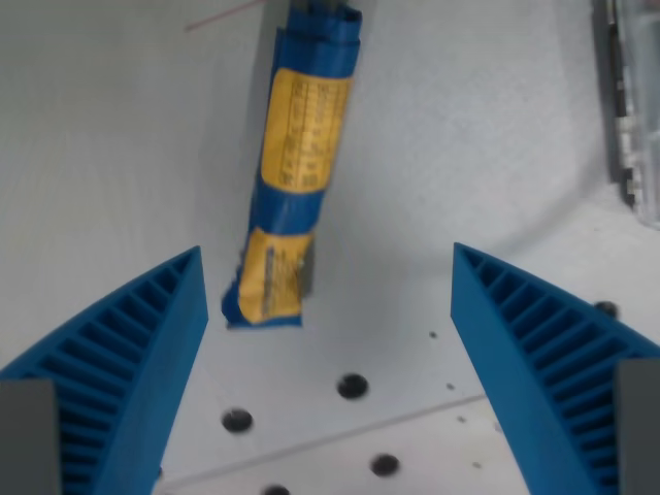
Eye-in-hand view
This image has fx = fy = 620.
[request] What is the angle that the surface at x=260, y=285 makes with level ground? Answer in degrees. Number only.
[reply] 12
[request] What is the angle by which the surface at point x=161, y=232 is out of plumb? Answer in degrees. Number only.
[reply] 90
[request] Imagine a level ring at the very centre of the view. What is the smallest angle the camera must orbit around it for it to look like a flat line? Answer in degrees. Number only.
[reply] 65
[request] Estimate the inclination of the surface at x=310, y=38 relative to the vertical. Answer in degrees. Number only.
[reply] 54
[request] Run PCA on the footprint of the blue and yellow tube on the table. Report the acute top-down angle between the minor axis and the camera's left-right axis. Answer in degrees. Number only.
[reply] 15
